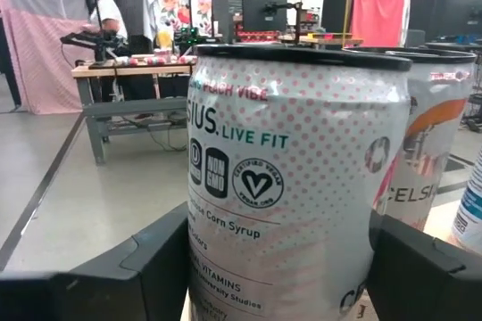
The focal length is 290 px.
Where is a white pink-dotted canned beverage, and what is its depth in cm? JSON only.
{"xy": [281, 160], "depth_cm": 5.3}
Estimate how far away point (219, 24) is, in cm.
396.8
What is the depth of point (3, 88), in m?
4.618
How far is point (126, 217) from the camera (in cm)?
188.8
